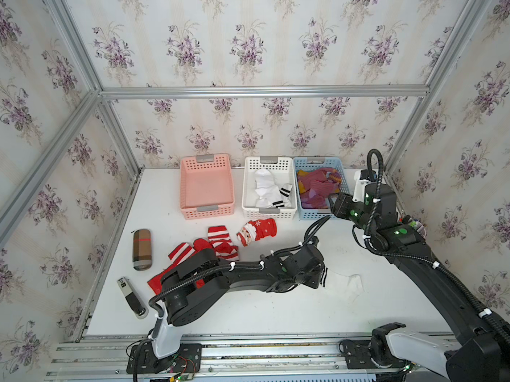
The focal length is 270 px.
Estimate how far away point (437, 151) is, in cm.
94.6
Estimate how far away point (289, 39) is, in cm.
86.9
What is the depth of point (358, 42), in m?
0.88
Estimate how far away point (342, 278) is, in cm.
89.0
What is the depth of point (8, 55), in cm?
62.0
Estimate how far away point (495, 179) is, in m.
0.75
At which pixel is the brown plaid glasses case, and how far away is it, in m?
(142, 257), 0.908 m
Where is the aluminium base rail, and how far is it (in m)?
(224, 356), 0.755 m
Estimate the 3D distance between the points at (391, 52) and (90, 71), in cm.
100.7
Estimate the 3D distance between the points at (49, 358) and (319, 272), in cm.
78.5
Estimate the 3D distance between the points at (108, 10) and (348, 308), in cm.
116.3
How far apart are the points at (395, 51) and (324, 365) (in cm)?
101.3
